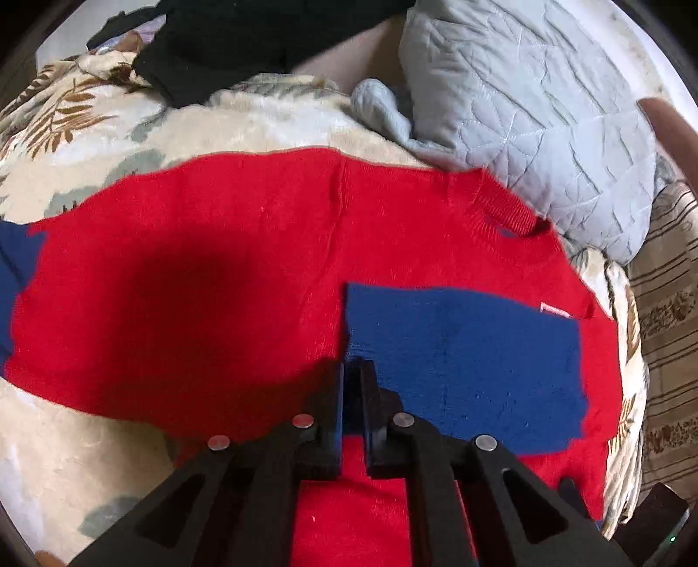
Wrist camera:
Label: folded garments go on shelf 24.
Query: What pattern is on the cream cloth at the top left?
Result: Leaf prints
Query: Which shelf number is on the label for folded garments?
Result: Shelf 24
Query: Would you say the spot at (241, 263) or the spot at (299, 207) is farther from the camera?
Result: the spot at (299, 207)
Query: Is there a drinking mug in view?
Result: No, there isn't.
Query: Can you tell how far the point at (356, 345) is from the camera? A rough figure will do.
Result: roughly 12 centimetres
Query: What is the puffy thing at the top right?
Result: It is a pale grey-blue quilted item, like a cushion or folded cover.
